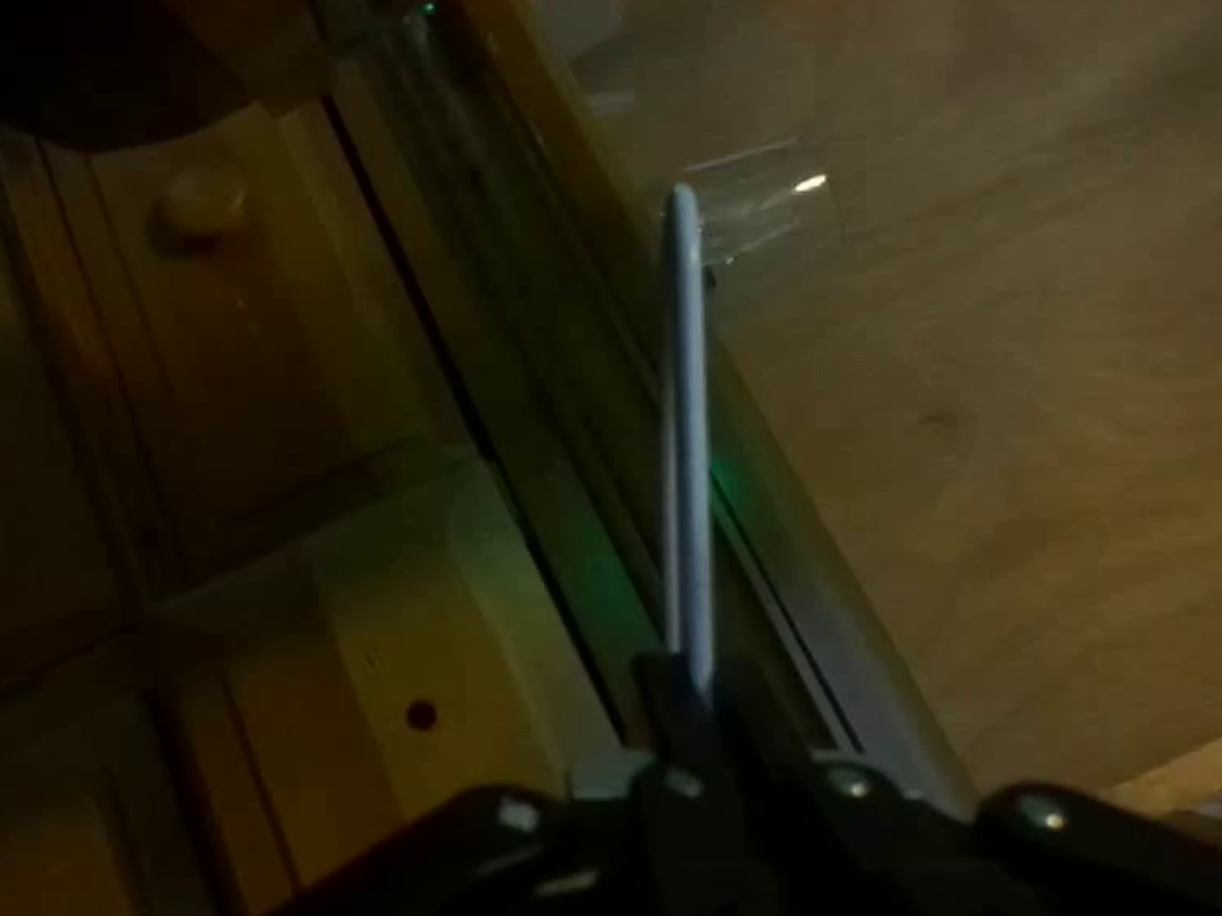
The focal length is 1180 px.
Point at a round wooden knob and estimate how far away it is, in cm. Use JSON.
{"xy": [203, 202], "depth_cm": 61.1}
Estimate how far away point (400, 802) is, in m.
0.437
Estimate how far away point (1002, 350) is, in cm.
90.1
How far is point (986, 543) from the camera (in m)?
0.858
